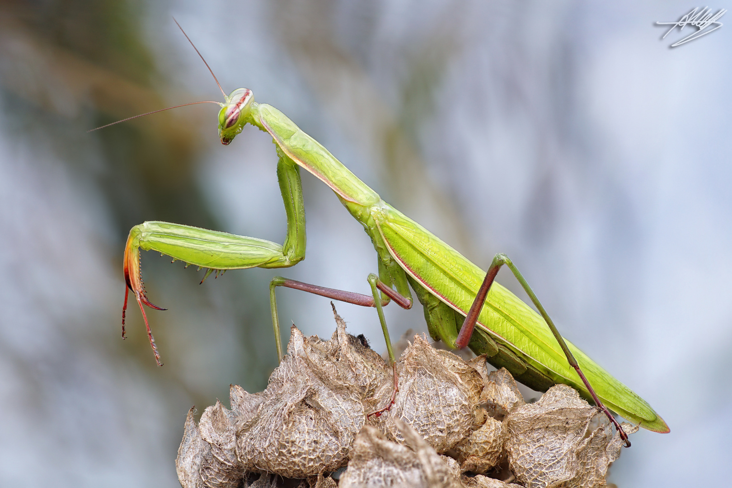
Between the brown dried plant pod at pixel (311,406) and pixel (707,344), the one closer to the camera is the brown dried plant pod at pixel (311,406).
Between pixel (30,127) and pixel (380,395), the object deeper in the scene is pixel (30,127).
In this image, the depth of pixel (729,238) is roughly 10.2 cm.
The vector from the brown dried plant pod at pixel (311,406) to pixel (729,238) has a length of 8.4 cm.
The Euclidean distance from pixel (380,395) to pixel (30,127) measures 8.0 cm.
